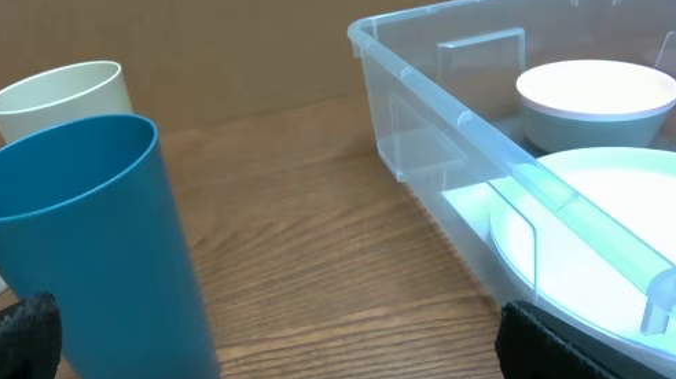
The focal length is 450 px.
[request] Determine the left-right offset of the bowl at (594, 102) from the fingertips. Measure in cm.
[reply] right 26
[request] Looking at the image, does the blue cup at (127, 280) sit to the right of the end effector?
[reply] no
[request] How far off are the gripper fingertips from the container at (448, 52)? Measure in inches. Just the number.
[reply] 16
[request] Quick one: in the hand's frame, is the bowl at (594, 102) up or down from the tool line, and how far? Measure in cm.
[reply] down 5
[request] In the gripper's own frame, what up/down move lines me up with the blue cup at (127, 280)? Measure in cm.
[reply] down 6
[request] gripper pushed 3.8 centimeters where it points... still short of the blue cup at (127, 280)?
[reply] yes
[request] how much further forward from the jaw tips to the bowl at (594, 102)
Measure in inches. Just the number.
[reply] 11
